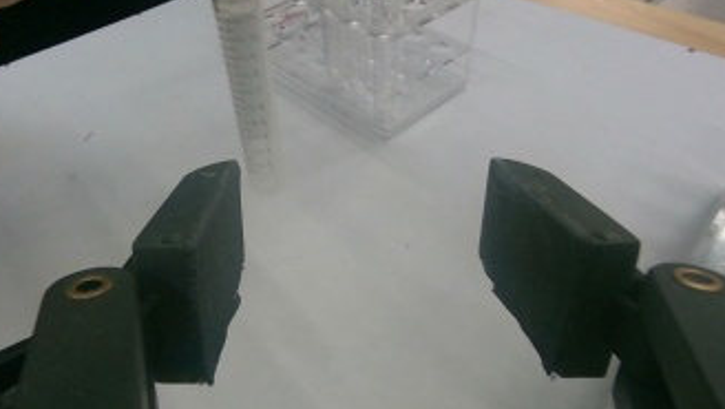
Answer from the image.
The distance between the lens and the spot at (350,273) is 24.1 cm.
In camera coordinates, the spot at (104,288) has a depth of 6.6 cm.
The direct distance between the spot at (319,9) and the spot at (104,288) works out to 26.3 cm.
